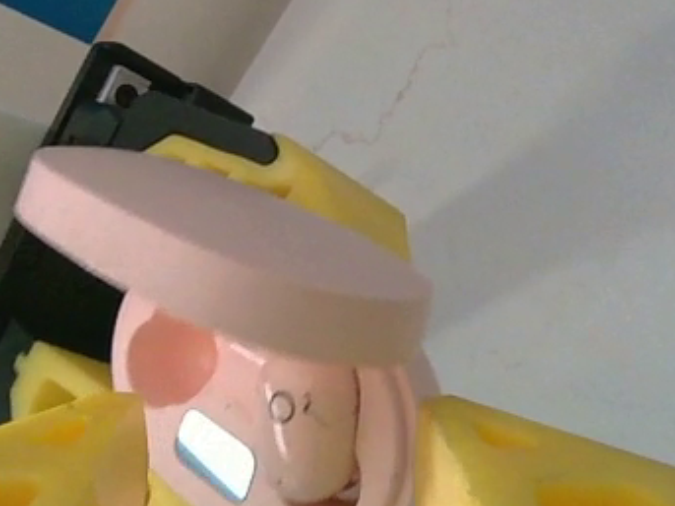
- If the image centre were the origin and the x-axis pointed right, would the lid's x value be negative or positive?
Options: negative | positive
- negative
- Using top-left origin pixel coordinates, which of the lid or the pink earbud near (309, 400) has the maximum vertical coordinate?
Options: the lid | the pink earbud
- the pink earbud
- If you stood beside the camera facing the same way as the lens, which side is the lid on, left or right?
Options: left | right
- left
